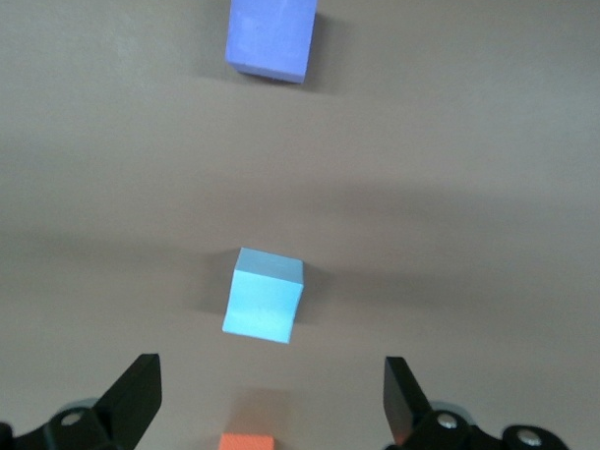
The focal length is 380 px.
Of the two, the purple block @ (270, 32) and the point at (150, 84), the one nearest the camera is the purple block @ (270, 32).
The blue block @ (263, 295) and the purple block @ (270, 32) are 20.9cm apart.
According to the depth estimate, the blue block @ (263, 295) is 33.3cm from the camera.
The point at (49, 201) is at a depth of 36.2cm.
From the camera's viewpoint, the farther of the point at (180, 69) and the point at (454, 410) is the point at (454, 410).
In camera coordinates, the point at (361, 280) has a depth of 39.4cm.
